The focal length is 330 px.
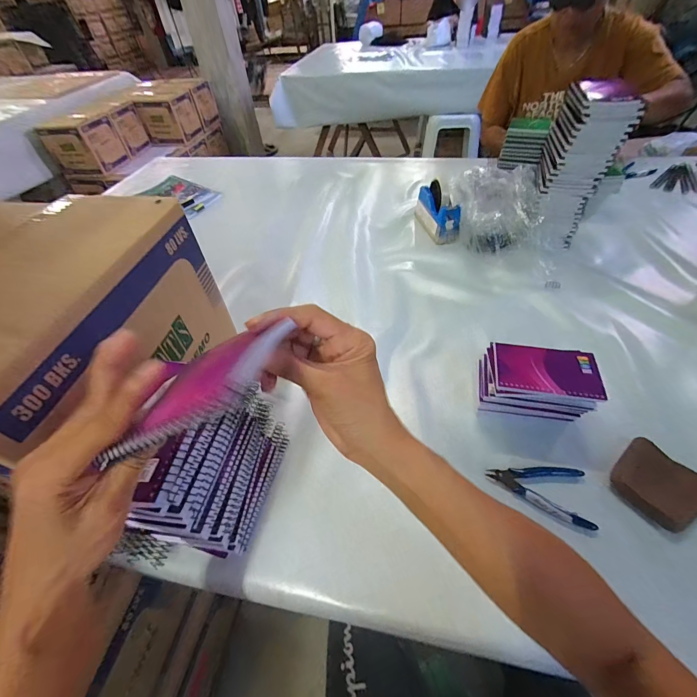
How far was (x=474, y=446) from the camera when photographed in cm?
47.0

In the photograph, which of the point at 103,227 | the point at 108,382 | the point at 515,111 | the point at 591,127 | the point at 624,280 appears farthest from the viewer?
the point at 515,111

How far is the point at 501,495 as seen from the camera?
1.406ft

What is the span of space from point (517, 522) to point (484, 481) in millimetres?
206

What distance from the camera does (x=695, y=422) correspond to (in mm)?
470

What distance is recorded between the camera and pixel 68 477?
182mm

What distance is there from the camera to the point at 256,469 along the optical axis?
41.5 cm

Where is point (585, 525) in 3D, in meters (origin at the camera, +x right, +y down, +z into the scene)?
(0.282, 0.210, 0.392)

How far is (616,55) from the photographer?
1.000 metres

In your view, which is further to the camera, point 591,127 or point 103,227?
point 591,127

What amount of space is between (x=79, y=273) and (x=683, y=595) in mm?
677

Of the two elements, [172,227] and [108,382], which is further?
[172,227]

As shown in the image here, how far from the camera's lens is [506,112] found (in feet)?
3.784

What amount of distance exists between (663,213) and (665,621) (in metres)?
0.932

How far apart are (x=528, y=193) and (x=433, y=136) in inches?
84.73

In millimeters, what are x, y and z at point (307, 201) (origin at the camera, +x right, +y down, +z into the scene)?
(-143, -514, 1157)

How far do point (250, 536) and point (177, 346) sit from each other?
0.245 metres

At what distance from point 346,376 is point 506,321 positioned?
1.706 feet

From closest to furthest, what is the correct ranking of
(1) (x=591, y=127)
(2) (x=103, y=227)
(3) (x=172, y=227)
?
(2) (x=103, y=227), (3) (x=172, y=227), (1) (x=591, y=127)

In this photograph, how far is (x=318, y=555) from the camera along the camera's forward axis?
39.2cm

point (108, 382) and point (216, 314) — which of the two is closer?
point (108, 382)

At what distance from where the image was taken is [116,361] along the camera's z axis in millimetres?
204

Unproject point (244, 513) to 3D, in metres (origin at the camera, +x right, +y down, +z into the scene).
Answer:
(-0.121, 0.193, 0.385)
